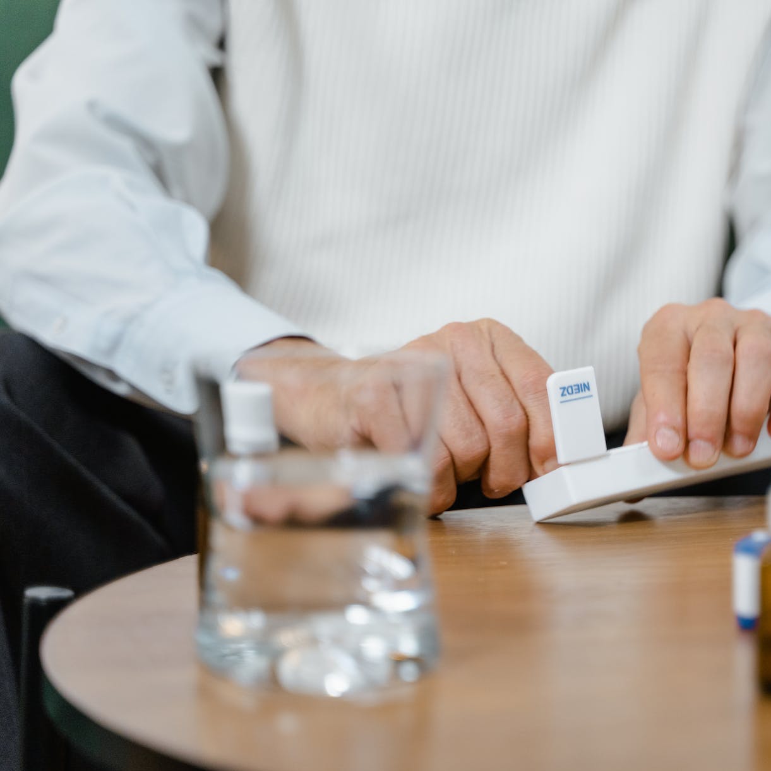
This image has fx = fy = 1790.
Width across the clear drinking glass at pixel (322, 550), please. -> 8.1 centimetres
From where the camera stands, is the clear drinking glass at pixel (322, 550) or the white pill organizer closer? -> the clear drinking glass
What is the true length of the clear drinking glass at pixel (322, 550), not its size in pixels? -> 12.1 centimetres
